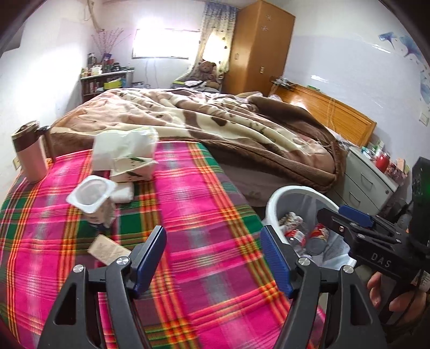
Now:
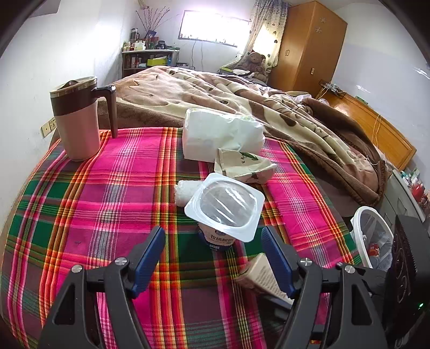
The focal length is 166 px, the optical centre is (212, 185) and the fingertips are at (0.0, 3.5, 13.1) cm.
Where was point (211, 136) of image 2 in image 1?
[108, 150]
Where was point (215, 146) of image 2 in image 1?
[112, 157]
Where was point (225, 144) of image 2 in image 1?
[120, 154]
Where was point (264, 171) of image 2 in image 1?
[138, 169]
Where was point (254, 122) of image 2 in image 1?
[148, 131]
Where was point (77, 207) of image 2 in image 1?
[30, 212]
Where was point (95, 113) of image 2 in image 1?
[40, 147]
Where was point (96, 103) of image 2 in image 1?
[39, 140]
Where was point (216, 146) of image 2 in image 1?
[112, 157]
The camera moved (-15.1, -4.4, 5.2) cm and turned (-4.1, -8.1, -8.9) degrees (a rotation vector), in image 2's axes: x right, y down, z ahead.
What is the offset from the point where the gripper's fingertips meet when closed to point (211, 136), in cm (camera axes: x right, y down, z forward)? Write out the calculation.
Match in image 1: (108, 150)
Lens distortion: too large to triangulate
Estimated depth ≈ 24.6 cm
Right of the camera ≈ -0.2 cm
Down from the camera ≈ -7.5 cm
Offset = (right, down, depth) - fingertips = (-0.2, -7.5, 24.6) - (0.0, 3.5, 13.1) = (-0.2, -11.0, 11.5) cm
Between the fingers? no
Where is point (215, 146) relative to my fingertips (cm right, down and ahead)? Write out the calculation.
Match in image 1: (112, 157)
Lens distortion: too large to triangulate
Estimated depth ≈ 24.7 cm
Right of the camera = (x - centre x) * depth / focal length = (215 - 212) * 24.7 / 166 = 0.4 cm
Down from the camera = (y - centre y) * depth / focal length = (146 - 185) * 24.7 / 166 = -5.8 cm
Offset = (right, down, depth) - fingertips = (0.4, -5.8, 24.7) - (0.0, 3.5, 13.1) = (0.4, -9.3, 11.6) cm
Between the fingers? no
